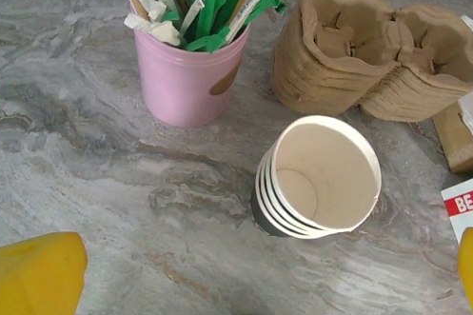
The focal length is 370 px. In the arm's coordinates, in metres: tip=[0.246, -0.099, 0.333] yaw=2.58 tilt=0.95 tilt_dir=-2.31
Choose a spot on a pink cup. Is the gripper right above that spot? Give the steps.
Pink cup: at (185, 84)
Where the gripper would land: (194, 292)
Error right in the image ≈ -0.030 m
Error up in the image ≈ 0.173 m
Image right, in the arm's axes = (cos(yaw), sin(yaw)) = (cos(2.58), sin(2.58)) = (-0.846, 0.533)
Image up, in the arm's axes = (-sin(yaw), cos(yaw)) = (-0.533, -0.846)
Move = error right × image right + error up × image up = -0.030 × (-0.846, 0.533) + 0.173 × (-0.533, -0.846) = (-0.067, -0.162) m
Goal = tip + move = (0.246, -0.099) + (-0.067, -0.162) = (0.179, -0.261) m
Length of the move = √((-0.067)² + (-0.162)²) = 0.175 m
Lined up (within 0.02 m)? 0.175 ≥ 0.02, so no
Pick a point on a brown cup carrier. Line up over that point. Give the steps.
Brown cup carrier: at (415, 67)
Where the gripper would land: (194, 292)
Error right in the image ≈ 0.191 m
Error up in the image ≈ 0.199 m
Image right, in the arm's axes = (cos(yaw), sin(yaw)) = (cos(2.58), sin(2.58)) = (-0.846, 0.533)
Image up, in the arm's axes = (-sin(yaw), cos(yaw)) = (-0.533, -0.846)
Move = error right × image right + error up × image up = 0.191 × (-0.846, 0.533) + 0.199 × (-0.533, -0.846) = (-0.268, -0.067) m
Goal = tip + move = (0.246, -0.099) + (-0.268, -0.067) = (-0.022, -0.166) m
Length of the move = √((-0.268)² + (-0.067)²) = 0.276 m
Lined up to begin with (within 0.02 m)? 0.276 ≥ 0.02, so no
